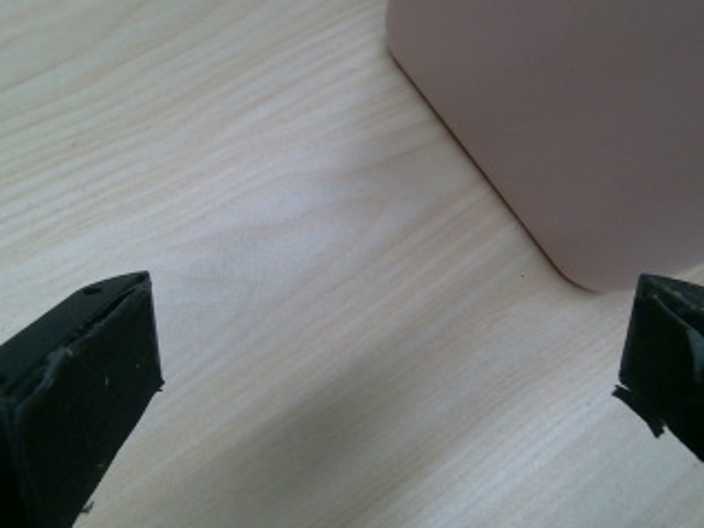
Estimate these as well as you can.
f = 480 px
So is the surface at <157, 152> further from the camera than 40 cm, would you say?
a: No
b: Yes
a

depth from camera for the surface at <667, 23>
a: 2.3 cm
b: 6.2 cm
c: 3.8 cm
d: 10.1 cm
d

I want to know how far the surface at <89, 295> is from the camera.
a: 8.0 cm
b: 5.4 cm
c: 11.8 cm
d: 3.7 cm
a

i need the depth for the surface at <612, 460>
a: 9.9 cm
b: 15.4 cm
b

